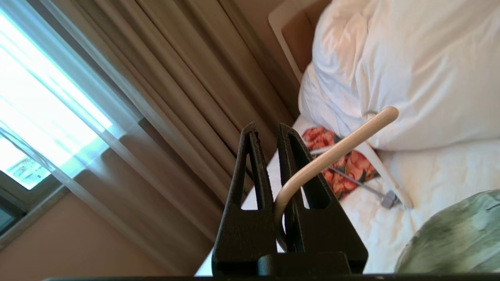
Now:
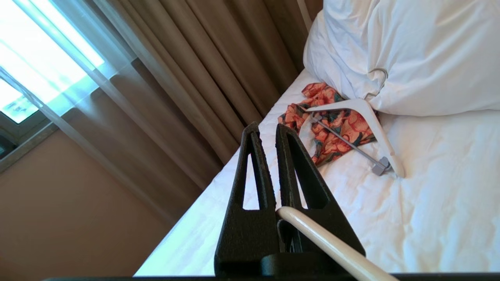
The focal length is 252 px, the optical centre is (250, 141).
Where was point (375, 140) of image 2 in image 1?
[378, 175]
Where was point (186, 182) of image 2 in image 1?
[196, 236]
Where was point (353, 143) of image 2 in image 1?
[358, 180]
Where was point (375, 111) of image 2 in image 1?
[373, 148]
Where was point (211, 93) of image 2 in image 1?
[214, 144]
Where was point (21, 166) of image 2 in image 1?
[31, 233]
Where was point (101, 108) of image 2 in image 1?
[111, 167]
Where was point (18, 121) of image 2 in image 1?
[29, 188]
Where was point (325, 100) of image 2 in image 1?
[326, 143]
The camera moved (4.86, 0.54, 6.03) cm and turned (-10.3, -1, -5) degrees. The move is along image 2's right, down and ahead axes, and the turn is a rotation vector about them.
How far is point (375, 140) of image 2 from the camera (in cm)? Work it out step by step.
In image 1: (378, 175)
Lens distortion: small
Without the rotation = (378, 175) rotated by (10.3, 1, 5) degrees = (381, 141)
Shift in x = 381 - 375 = 6 px, too small to triangulate
Depth ≈ 73.1 cm
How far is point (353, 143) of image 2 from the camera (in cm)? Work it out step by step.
In image 1: (358, 180)
Lens distortion: small
Without the rotation = (358, 180) rotated by (10.3, 1, 5) degrees = (360, 144)
Shift in x = 360 - 353 = 7 px, too small to triangulate
Depth ≈ 75.5 cm
